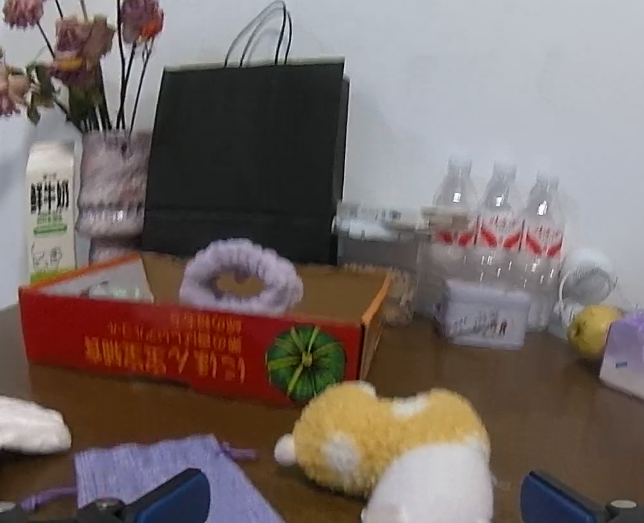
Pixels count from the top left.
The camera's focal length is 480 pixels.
Give me the depth of pixel (548, 84). (Unit: m)
=> about 0.617 meters
Pixel (469, 231) to pixel (33, 88), how far, in m?
=> about 0.656 meters
Tell me which of pixel (631, 404) and pixel (469, 231) is more distant from the lens.
=> pixel (469, 231)
From where this photo was taken, how far away is pixel (210, 144), in m?
=> about 0.598 meters
From where this photo was taken, how far away is pixel (33, 88), in m?
=> about 0.574 meters
Which is farther away in this picture, pixel (281, 21) or pixel (0, 90)?
=> pixel (281, 21)
